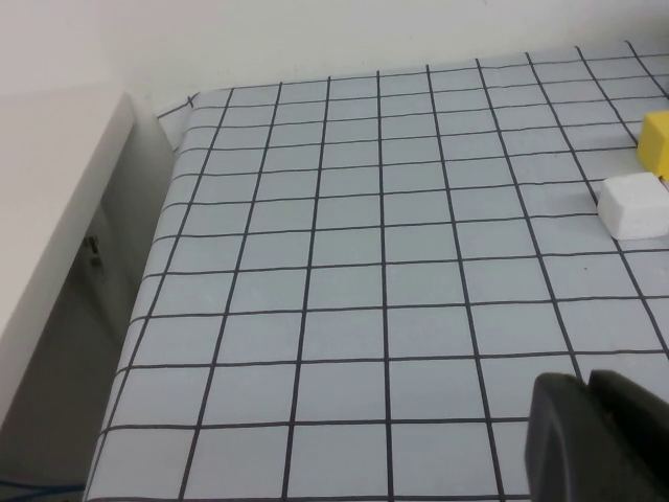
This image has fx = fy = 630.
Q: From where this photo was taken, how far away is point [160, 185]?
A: Approximately 0.708 m
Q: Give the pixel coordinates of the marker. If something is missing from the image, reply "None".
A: None
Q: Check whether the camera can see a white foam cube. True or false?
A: True
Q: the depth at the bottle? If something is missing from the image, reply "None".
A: None
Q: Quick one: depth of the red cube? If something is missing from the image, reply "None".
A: None
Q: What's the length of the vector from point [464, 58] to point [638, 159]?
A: Approximately 0.226 m
